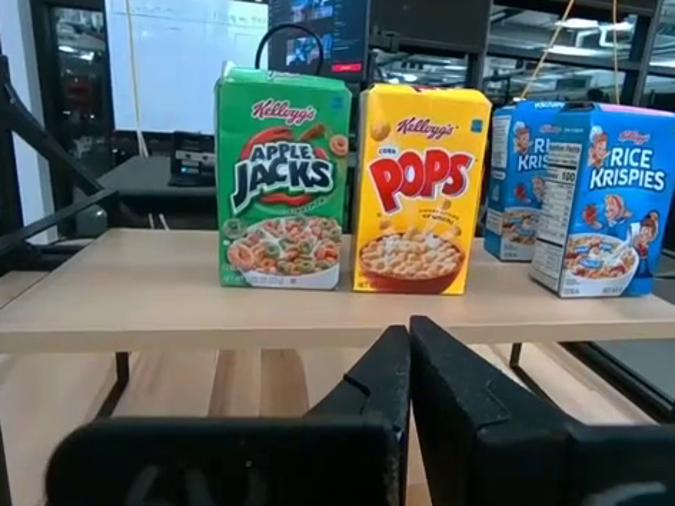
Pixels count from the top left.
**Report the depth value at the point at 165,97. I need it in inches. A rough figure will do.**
129

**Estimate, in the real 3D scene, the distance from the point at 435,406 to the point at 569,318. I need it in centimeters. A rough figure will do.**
23

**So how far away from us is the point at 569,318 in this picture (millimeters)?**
267

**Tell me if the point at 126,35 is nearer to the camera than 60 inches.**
No

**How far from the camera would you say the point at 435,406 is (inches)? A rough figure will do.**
3

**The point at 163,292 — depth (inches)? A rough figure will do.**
11

